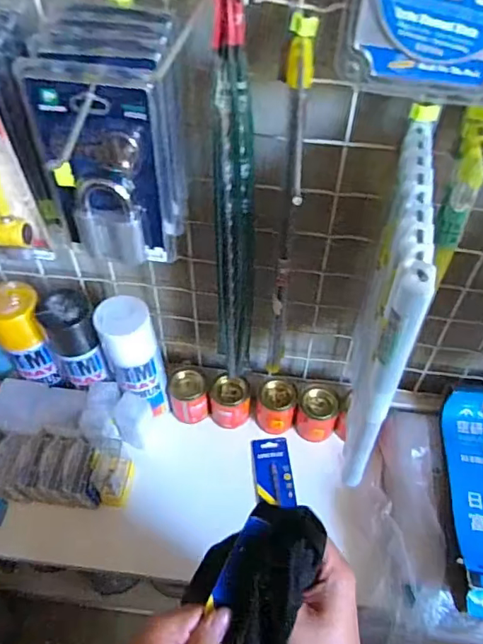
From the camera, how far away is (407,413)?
69.4 centimetres

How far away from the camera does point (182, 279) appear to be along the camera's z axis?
26.24 inches

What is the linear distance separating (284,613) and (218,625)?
2.47 inches

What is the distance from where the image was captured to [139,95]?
369 millimetres

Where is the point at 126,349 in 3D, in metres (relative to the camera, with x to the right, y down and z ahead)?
(-0.133, 0.038, 0.609)

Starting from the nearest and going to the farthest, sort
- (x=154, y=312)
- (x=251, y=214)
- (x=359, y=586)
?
(x=251, y=214) → (x=359, y=586) → (x=154, y=312)

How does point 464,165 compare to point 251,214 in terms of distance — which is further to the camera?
point 251,214

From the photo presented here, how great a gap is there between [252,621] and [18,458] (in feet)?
1.320

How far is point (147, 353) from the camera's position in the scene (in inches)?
24.58

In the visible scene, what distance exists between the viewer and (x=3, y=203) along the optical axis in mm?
424

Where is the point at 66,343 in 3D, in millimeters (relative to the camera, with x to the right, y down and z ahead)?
(-205, 32, 622)

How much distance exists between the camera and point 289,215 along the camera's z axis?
505mm

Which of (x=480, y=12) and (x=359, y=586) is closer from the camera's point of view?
(x=480, y=12)

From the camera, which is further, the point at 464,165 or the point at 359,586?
the point at 359,586

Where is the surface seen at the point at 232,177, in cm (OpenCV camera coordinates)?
(-0.7, -11.8, 47.1)

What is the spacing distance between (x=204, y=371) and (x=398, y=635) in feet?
1.325

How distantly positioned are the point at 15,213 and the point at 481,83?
36.4cm

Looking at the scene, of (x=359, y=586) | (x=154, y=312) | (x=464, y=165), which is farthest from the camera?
(x=154, y=312)

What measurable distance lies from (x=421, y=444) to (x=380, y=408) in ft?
0.938

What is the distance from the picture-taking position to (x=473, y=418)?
0.666 m

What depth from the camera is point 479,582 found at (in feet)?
1.689

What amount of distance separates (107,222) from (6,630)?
0.712m

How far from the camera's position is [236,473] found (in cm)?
82.5
